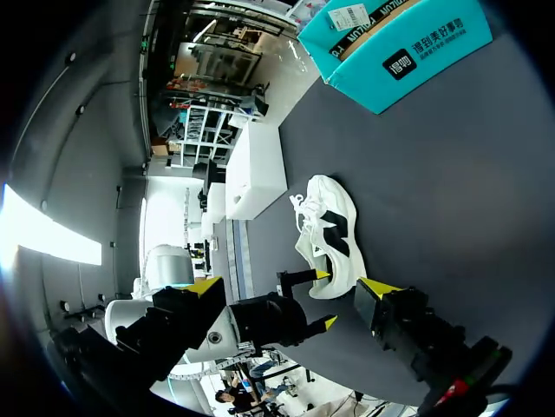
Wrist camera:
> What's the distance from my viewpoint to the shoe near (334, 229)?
36.5 cm
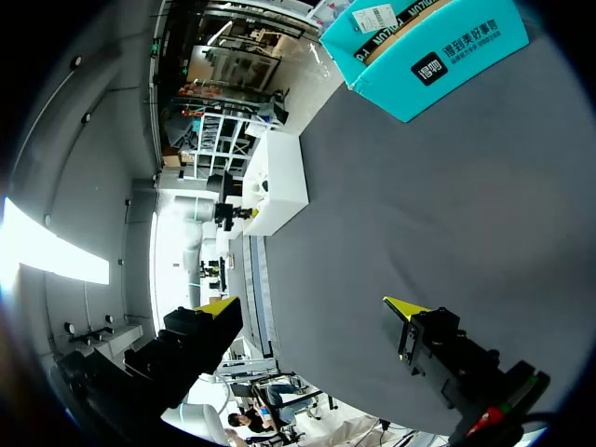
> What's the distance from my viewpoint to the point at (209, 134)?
307.3 cm
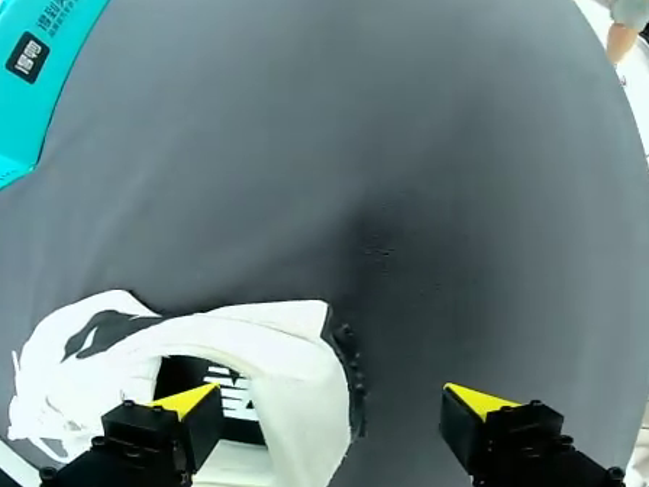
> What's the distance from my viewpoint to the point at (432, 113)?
19.7 cm
